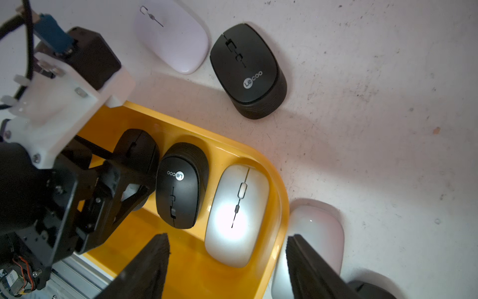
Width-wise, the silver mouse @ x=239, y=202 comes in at 56 mm.
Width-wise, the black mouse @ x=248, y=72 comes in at 57 mm.
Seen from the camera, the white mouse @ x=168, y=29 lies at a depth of 217 mm.
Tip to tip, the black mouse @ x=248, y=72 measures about 96 mm.
